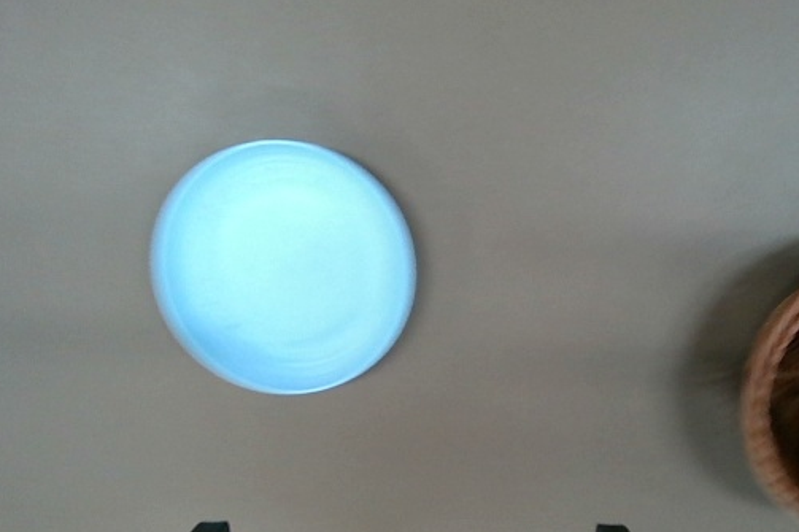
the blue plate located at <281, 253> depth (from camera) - 49.2 cm
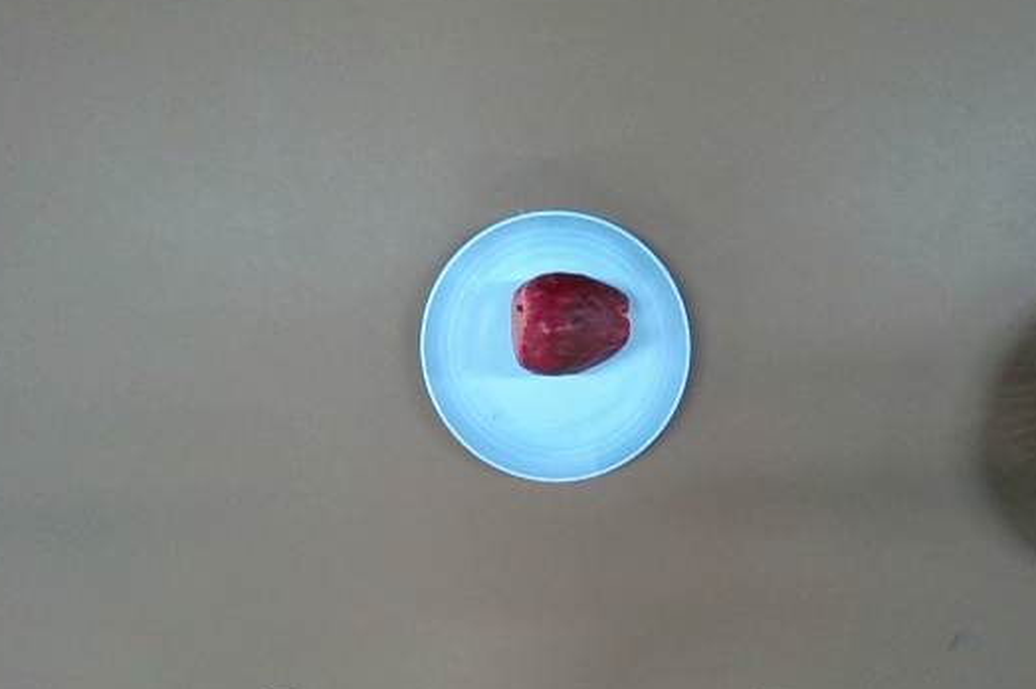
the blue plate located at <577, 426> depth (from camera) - 59.5 cm
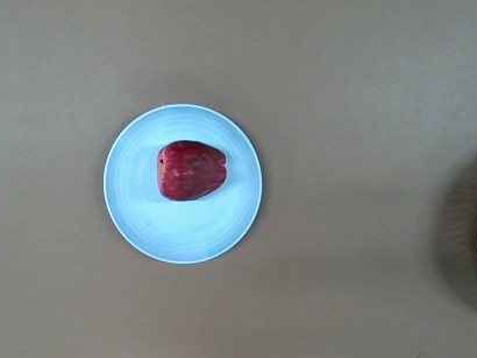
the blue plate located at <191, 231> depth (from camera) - 59.5 cm
